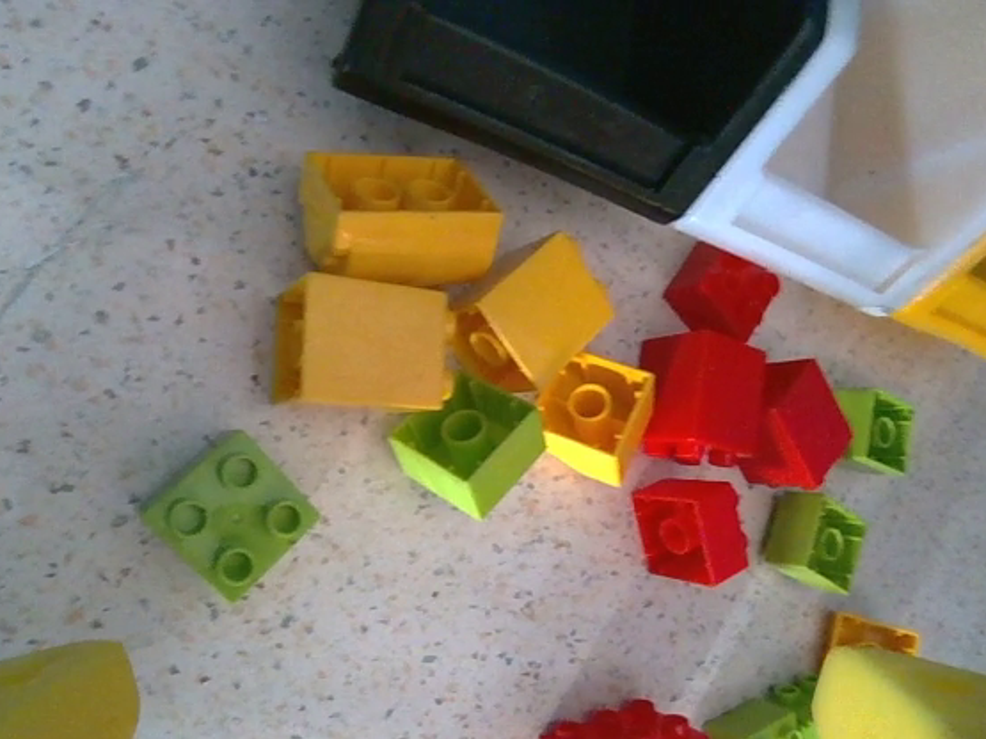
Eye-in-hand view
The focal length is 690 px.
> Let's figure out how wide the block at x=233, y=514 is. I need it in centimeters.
3.1 centimeters
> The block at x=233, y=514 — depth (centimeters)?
17.0 centimeters
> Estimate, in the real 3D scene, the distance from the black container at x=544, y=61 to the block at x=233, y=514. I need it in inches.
5.7 inches
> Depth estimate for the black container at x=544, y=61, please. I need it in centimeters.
18.7 centimeters
